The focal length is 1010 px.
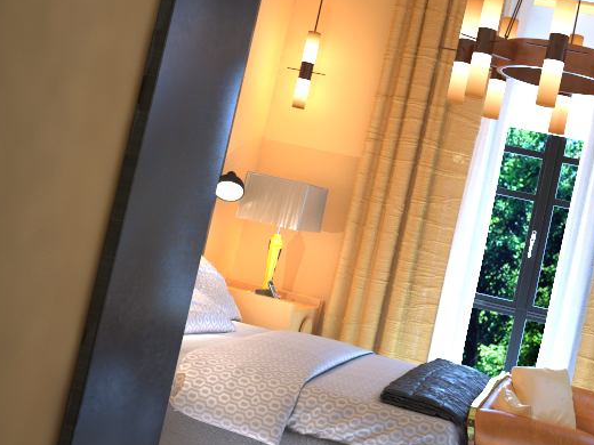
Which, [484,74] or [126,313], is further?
[484,74]

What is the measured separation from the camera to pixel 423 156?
6.63 m

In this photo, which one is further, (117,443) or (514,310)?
(514,310)

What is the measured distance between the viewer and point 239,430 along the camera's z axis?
4437mm

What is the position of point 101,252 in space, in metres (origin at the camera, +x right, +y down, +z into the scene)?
(-0.52, 0.08, 2.78)

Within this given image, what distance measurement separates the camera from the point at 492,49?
4.50 m

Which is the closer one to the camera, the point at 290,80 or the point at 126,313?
the point at 126,313

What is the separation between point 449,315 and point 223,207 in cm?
165

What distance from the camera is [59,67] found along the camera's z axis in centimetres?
239

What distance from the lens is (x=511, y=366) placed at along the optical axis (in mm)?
6860

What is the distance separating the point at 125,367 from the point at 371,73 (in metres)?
4.36

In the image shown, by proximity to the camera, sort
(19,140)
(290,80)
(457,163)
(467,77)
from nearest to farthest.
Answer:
(19,140) → (467,77) → (457,163) → (290,80)

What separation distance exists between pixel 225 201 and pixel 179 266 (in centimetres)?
363

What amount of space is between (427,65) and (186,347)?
2735mm

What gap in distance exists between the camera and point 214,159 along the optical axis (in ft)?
10.6

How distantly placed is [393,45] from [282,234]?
152cm

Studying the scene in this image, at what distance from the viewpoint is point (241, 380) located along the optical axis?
455 cm

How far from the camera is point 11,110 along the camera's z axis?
2254mm

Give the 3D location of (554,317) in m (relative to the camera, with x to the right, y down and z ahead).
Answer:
(1.66, 0.62, 6.45)

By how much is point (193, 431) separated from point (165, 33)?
2320 mm

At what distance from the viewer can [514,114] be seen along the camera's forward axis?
6.88 meters

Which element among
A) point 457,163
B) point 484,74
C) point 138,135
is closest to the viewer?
point 138,135

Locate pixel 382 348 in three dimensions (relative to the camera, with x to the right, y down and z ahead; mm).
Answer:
(558, 822, 6645)
